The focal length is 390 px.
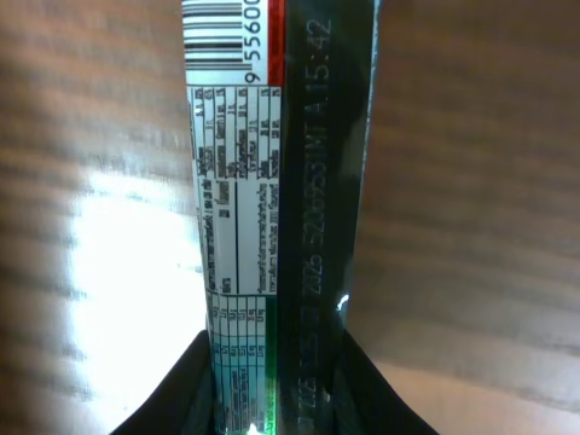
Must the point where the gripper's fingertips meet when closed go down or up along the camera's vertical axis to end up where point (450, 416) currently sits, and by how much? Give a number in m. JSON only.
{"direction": "down", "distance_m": 0.019}

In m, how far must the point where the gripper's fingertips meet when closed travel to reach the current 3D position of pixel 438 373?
0.045

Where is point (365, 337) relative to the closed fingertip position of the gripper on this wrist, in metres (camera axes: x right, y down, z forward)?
(0.024, -0.005, 0.003)

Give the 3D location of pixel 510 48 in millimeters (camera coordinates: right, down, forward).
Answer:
(41, -31, 75)

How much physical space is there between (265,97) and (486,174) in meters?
0.051

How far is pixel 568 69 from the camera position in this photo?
7.6cm

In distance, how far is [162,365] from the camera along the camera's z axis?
10.0cm

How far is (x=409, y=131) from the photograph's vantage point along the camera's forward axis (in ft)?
0.262

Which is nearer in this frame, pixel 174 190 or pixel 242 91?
pixel 242 91

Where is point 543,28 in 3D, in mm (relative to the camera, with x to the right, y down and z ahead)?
(46, -35, 74)

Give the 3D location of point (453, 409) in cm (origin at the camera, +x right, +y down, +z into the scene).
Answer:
(4.3, 5.1, 10.7)

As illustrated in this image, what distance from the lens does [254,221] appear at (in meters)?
0.066

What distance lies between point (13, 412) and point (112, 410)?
28 mm

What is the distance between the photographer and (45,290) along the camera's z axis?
91mm

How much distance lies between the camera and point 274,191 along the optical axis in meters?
0.065

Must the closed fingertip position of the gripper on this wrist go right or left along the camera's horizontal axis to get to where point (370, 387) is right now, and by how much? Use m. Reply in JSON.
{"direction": "right", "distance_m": 0.019}

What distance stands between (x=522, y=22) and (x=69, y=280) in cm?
10.9

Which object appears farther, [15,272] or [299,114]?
[15,272]

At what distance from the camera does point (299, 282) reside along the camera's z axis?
0.232 feet

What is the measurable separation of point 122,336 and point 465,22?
0.102 m

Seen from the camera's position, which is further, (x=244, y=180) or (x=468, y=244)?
(x=468, y=244)

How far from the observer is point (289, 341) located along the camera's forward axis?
2.92 inches

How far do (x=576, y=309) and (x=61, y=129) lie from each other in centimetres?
12.3

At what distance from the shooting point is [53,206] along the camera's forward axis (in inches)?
3.29
